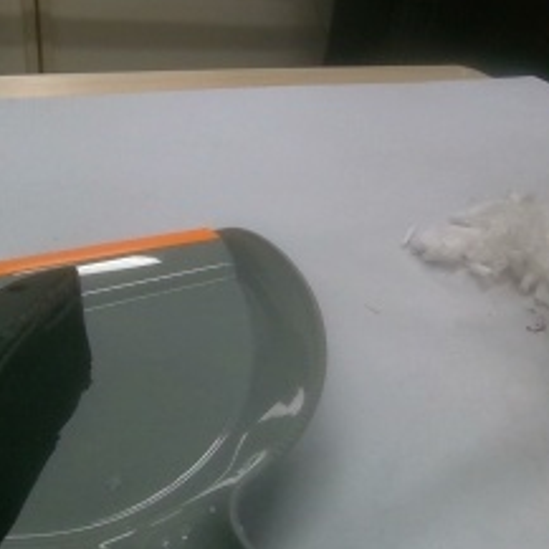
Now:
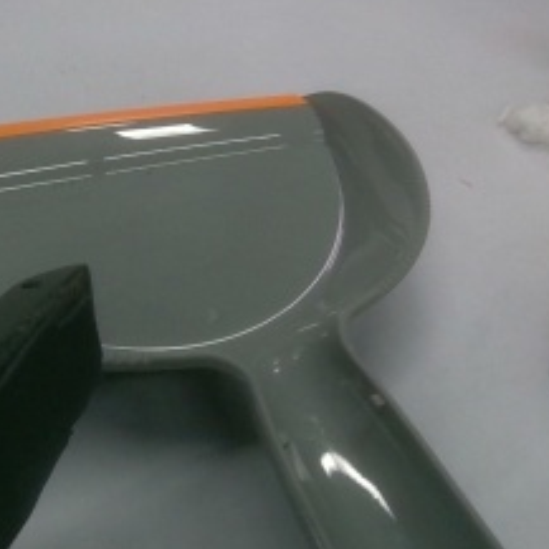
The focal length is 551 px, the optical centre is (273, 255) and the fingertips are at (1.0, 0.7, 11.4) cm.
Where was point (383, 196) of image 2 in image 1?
[295, 327]
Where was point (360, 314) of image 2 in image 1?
[256, 482]
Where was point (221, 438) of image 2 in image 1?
out of view
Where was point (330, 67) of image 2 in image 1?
[241, 196]
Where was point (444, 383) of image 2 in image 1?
[349, 534]
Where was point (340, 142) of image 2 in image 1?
[252, 276]
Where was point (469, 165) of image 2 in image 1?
[375, 292]
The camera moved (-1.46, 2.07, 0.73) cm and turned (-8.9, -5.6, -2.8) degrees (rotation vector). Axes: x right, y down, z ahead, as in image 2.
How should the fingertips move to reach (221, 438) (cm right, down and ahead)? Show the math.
Match in image 1: out of view, so can't triangulate
Depth ~ 14.2 cm
Right of the camera = (x - centre x) * depth / focal length = (221 - 273) * 14.2 / 551 = -1.3 cm
Down from the camera = (y - centre y) * depth / focal length = (438 - 255) * 14.2 / 551 = 4.7 cm
Offset = (right, down, depth) - fingertips = (-1.3, 4.7, 14.2) - (1.0, 0.7, 11.4) = (-2.3, 4.0, 2.8) cm
Between the fingers? no
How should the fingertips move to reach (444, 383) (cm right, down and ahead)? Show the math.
Match in image 1: (349, 534)
Lens distortion: small
Without the rotation = (349, 534) rotated by (8.9, 5.6, 2.8) degrees = (387, 442)
Parallax in y = 442 - 383 = 59 px
Pixels from centre = 442 - 255 = 187 px
Depth = (focal length * move down - pixels from centre * move ahead) / parallax = (551 * 2.07 - 187 * 0.73) / 59 = (1140.57 - 136.51) / 59 = 1004.06 / 59 = 17.0 cm
Right of the camera = (x - centre x) * depth / focal length = (444 - 273) * 17.0 / 551 = 5.3 cm
Down from the camera = (y - centre y) * depth / focal length = (383 - 255) * 17.0 / 551 = 3.9 cm
Offset = (right, down, depth) - fingertips = (5.3, 3.9, 17.0) - (1.0, 0.7, 11.4) = (4.3, 3.2, 5.6) cm
Between the fingers? no
